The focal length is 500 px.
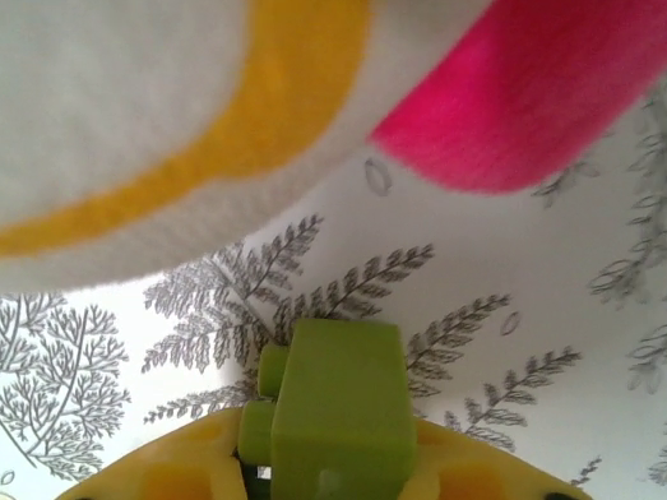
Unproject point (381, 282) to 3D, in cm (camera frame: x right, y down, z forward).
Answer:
(0.9, 0.6, 9.4)

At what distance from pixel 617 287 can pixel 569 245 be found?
0.044 feet

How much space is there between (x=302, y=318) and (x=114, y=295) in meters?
0.037

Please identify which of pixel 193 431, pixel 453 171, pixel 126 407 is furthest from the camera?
pixel 126 407

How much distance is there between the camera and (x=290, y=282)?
93 millimetres

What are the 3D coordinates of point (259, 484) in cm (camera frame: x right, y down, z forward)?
(-1.2, 3.6, 7.6)

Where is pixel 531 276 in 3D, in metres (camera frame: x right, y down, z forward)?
(0.037, 0.005, 0.094)

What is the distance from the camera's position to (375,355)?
86mm

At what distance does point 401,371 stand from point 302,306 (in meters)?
0.023

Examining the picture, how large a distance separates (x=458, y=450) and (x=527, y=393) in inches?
1.37

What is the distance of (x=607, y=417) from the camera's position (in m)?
0.105

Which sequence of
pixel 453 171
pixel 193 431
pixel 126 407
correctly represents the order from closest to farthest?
pixel 453 171, pixel 193 431, pixel 126 407

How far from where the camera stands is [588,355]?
0.328ft

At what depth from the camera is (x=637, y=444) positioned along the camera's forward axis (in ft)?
0.353

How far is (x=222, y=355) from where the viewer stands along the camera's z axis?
98mm

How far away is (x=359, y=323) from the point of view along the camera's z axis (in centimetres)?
9.5

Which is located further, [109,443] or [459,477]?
[109,443]

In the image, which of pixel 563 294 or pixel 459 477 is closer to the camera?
pixel 459 477

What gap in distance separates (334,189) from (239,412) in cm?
4.4

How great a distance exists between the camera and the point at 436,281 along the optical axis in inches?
3.69

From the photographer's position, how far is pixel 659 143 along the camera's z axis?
86 millimetres
